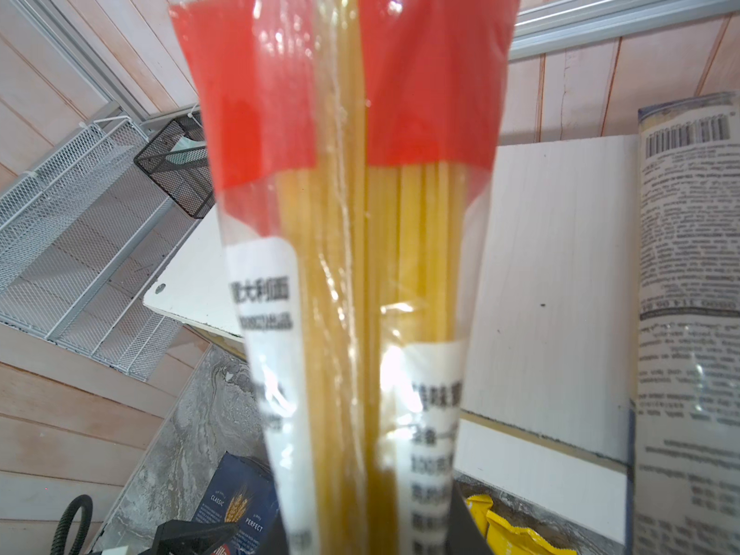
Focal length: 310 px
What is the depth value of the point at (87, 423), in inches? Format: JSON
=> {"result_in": 23.9}
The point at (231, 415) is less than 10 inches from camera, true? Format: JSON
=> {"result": false}
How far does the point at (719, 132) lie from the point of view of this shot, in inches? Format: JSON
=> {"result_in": 6.1}
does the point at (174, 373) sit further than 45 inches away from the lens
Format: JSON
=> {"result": false}
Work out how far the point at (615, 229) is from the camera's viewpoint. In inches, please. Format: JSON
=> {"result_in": 7.0}
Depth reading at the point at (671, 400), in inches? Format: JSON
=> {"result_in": 4.6}
